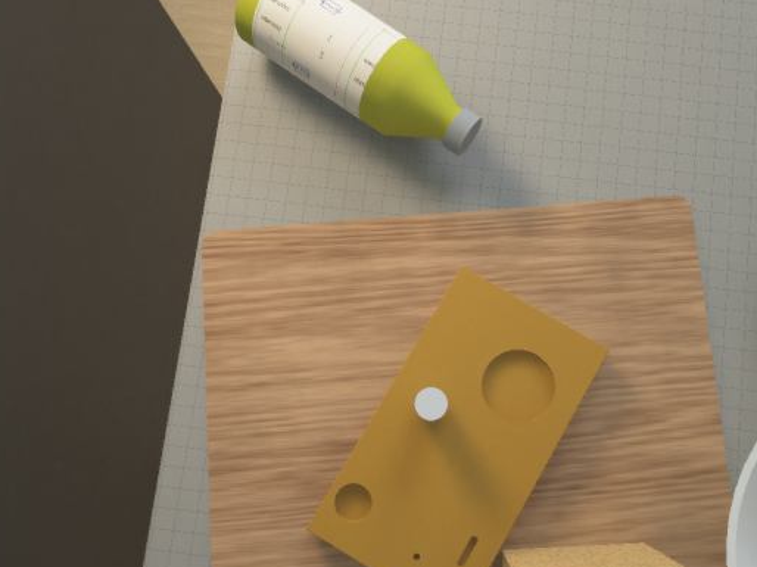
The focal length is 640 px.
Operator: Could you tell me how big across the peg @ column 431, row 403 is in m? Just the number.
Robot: 0.020
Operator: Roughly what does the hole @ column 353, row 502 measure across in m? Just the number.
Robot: 0.025
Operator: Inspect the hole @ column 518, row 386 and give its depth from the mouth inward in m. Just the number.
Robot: 0.005
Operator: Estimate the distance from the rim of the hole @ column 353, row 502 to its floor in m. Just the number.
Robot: 0.007
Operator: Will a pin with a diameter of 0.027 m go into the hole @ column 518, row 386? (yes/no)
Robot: yes
